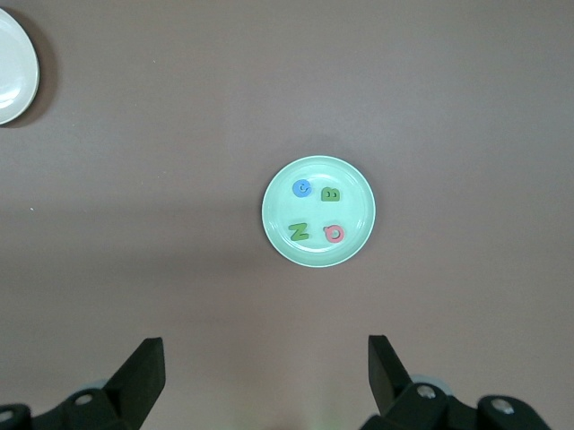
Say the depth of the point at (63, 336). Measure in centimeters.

67.7 centimeters

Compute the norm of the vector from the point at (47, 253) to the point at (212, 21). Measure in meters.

0.521 meters

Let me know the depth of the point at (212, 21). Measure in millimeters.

579 millimeters

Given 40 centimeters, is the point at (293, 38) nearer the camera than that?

no

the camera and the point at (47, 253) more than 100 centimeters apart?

no

